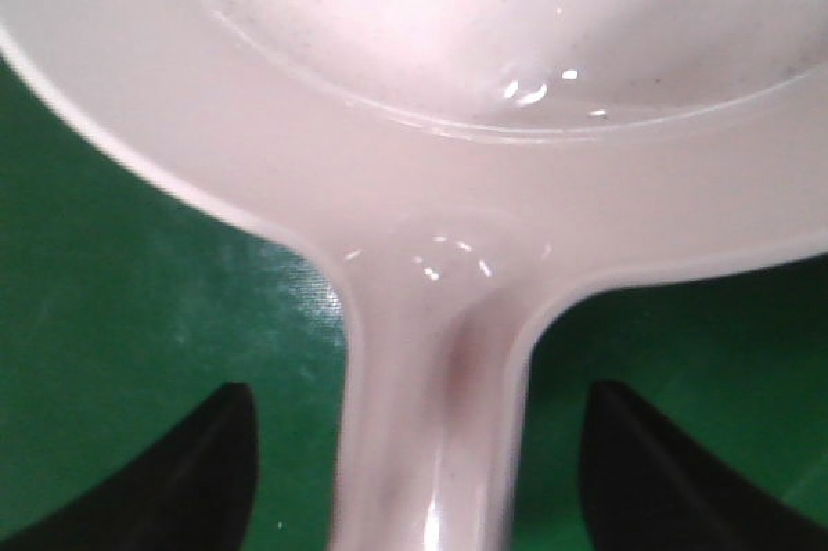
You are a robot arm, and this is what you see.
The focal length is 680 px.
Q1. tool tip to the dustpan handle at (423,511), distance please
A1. 1.5 centimeters

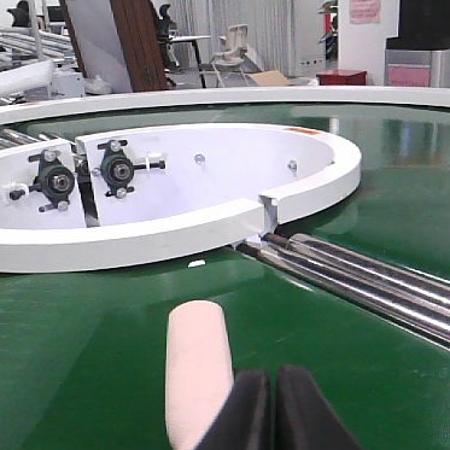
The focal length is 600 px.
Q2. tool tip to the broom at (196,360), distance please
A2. 23.0 centimeters

